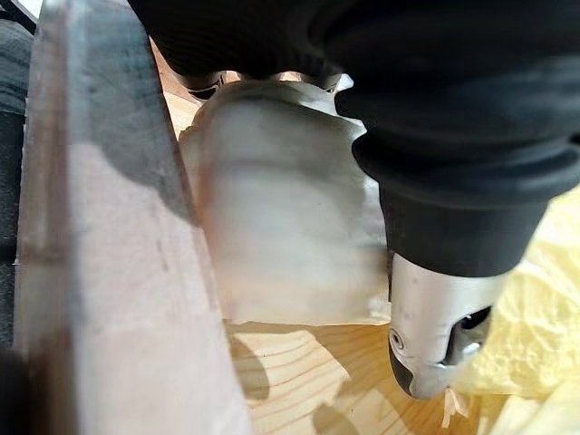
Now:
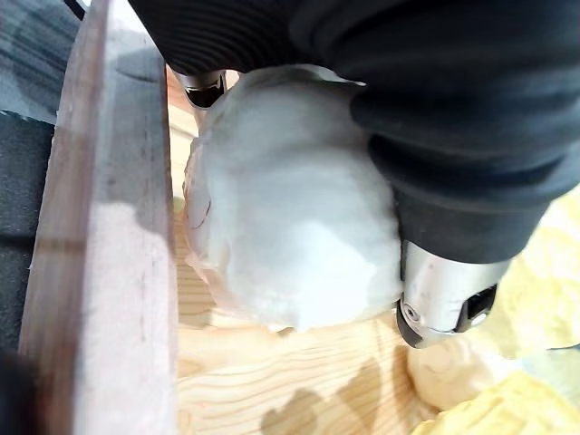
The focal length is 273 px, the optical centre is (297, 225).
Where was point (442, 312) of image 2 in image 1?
moved
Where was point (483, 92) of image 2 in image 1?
on the gripper
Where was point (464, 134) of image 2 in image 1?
on the gripper
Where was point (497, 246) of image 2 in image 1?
on the gripper
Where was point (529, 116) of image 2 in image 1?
on the gripper
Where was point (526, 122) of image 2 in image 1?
on the gripper
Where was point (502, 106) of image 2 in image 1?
on the gripper
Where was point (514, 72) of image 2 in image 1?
on the gripper
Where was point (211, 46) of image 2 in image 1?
on the gripper
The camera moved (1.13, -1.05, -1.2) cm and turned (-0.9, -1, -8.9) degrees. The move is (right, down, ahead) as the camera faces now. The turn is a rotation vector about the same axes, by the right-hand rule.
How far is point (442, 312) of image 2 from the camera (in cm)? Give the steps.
Match in image 1: it moved, so can't triangulate
Depth ≈ 7.4 cm
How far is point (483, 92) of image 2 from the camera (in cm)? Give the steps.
Match in image 1: it moves with the camera, so can't triangulate
Depth ≈ 4.3 cm
